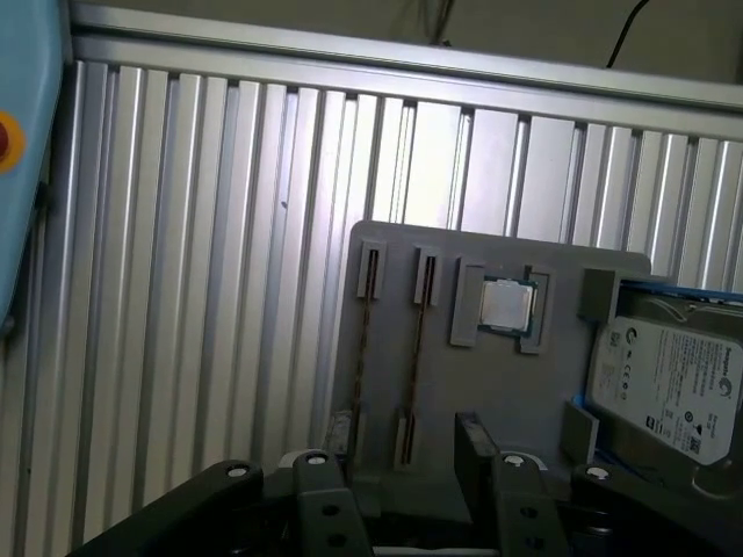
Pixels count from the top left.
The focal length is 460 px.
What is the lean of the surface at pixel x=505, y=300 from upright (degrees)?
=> 80°
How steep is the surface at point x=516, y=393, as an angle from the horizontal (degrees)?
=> 1°
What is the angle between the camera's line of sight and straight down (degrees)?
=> 3°
